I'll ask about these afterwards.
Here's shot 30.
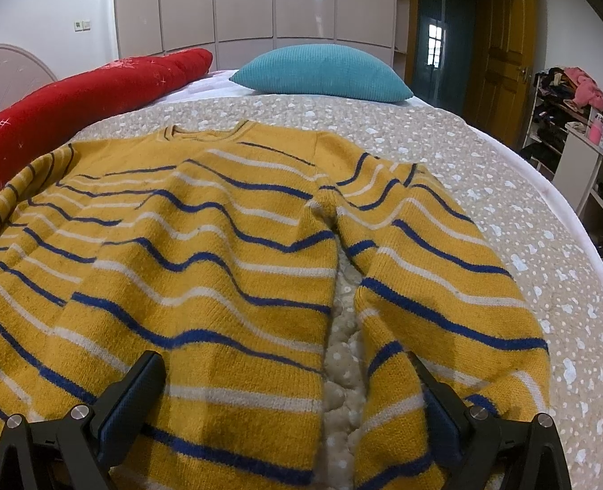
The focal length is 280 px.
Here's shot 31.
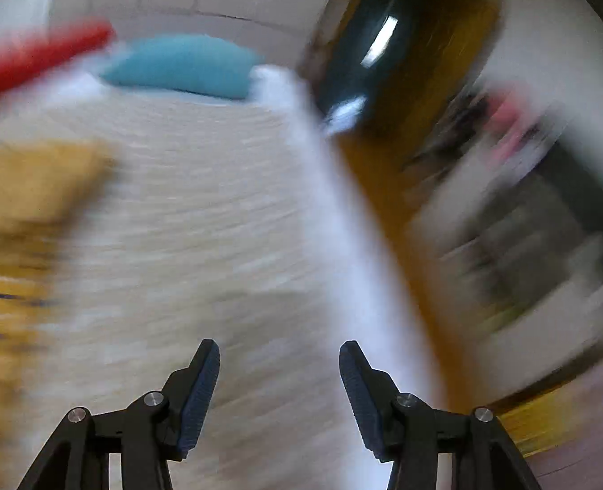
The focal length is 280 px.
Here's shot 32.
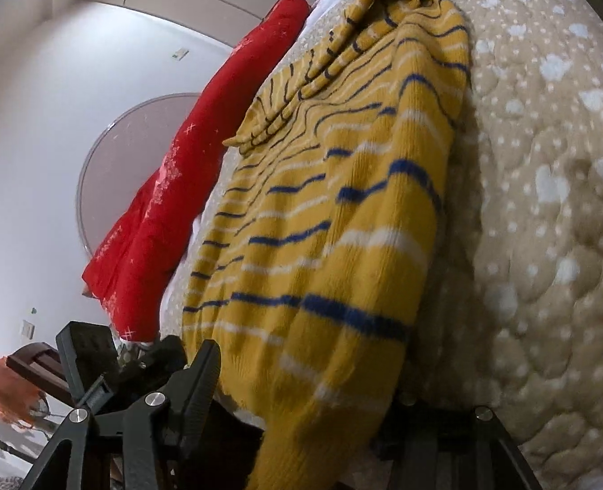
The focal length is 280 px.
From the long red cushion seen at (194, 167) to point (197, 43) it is 188 cm.
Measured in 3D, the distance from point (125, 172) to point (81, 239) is 44 cm.
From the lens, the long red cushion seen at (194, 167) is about 62 cm away.
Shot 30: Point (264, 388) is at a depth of 7 cm.
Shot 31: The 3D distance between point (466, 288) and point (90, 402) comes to 162 cm.
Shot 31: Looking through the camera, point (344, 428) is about 19 cm away.
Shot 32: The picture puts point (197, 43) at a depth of 167 cm.
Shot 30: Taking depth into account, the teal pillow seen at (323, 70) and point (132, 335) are 62 cm apart.
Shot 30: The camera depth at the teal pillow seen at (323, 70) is 53 cm.
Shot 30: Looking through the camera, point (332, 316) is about 10 cm away.
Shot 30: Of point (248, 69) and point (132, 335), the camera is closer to point (132, 335).
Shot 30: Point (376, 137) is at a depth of 31 cm.
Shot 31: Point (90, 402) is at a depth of 13 cm.
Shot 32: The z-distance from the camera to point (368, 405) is 7 cm.
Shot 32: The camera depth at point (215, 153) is 66 cm.
